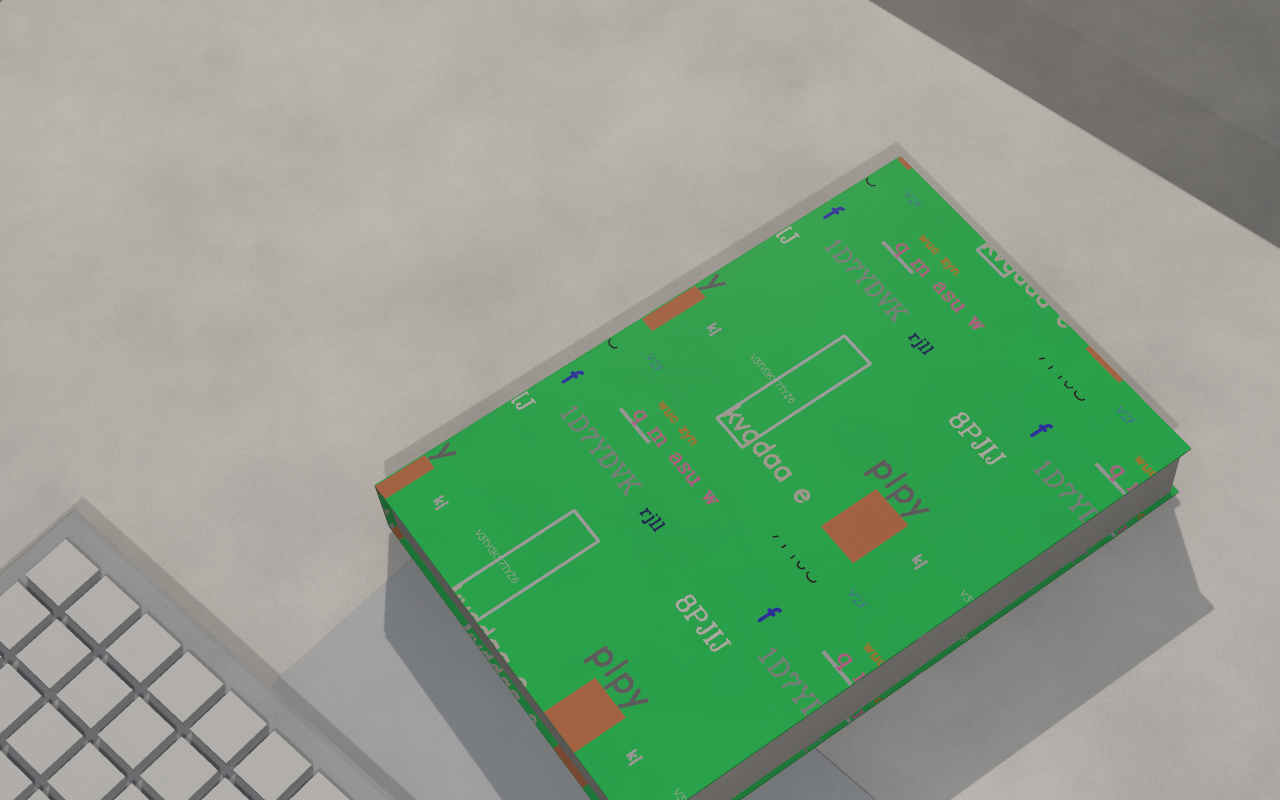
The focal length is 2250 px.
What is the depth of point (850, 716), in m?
0.653
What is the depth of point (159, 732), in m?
0.648
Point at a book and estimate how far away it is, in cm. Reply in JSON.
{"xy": [779, 496], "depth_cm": 66.3}
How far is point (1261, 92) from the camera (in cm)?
171.8
